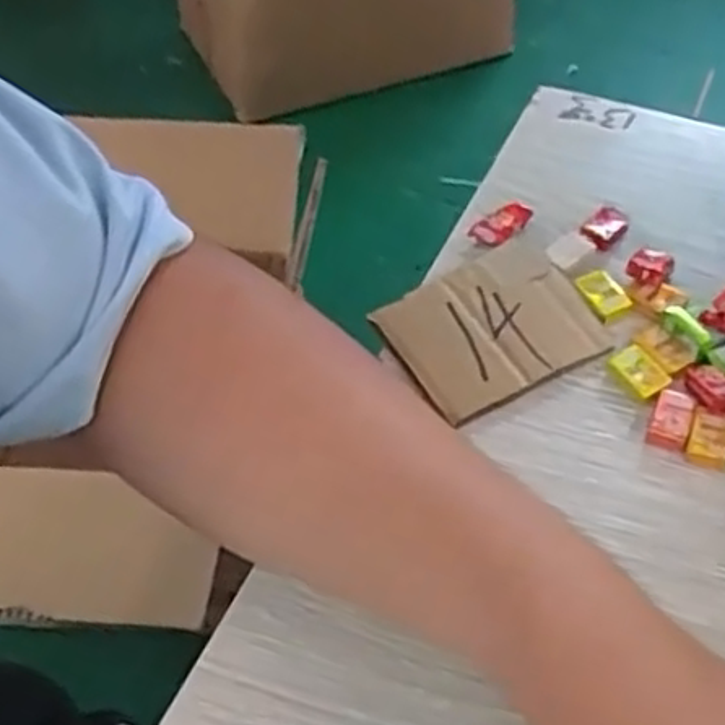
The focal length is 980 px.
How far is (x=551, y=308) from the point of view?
46.1cm

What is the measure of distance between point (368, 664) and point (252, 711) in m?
0.044

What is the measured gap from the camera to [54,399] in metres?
0.378

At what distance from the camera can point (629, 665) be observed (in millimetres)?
284

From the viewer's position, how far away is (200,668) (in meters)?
0.360

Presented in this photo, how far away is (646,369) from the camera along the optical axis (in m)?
0.432

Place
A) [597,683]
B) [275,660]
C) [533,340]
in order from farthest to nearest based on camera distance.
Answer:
[533,340] → [275,660] → [597,683]

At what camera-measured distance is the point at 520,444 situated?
0.418 meters

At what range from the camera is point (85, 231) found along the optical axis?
36.2 cm

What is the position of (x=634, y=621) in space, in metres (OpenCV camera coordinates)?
(0.085, 0.081, 0.293)

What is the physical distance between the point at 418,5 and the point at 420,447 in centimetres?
146.8

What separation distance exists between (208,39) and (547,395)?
154.3 cm

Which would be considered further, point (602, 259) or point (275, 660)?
point (602, 259)

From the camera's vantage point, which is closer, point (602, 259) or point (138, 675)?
point (602, 259)

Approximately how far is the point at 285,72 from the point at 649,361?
59.72 inches

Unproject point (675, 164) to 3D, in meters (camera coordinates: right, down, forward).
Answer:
(0.178, -0.112, 0.542)

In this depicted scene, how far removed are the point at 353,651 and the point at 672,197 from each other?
1.019 feet

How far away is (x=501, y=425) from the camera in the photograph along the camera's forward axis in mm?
424

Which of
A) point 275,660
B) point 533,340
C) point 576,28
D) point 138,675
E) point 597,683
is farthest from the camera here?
point 576,28

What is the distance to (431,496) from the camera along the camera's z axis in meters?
0.333

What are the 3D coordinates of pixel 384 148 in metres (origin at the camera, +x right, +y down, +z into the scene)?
(0.043, -0.362, 1.686)

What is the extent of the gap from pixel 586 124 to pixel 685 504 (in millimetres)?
268
